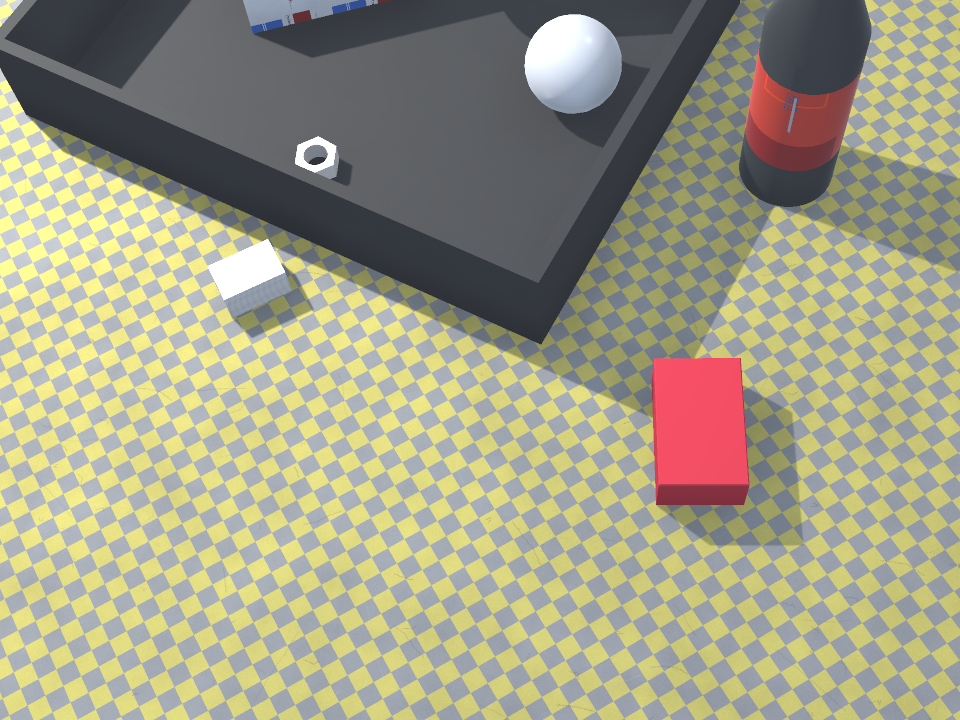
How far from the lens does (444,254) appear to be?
84.2cm

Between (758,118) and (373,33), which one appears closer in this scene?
(758,118)

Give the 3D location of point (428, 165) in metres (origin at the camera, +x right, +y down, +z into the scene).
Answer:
(-0.034, -0.128, 0.942)

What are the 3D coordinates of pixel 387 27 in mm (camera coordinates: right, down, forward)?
(-65, -232, 998)

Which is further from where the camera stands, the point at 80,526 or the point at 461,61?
the point at 461,61

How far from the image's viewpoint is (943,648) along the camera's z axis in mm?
778

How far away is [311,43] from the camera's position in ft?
3.265

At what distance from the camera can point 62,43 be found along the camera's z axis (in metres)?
0.975

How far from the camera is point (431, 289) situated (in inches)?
35.11

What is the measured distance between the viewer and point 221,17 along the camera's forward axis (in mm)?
1011

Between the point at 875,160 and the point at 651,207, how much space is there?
0.149m

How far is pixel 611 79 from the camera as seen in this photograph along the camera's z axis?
36.11 inches

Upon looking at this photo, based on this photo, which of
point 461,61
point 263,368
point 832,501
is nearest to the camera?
point 832,501

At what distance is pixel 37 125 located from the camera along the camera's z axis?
3.216 feet

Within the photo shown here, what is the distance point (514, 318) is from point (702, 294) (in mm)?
120

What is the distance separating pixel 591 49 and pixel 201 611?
1.377 ft

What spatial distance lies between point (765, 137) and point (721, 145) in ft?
0.251

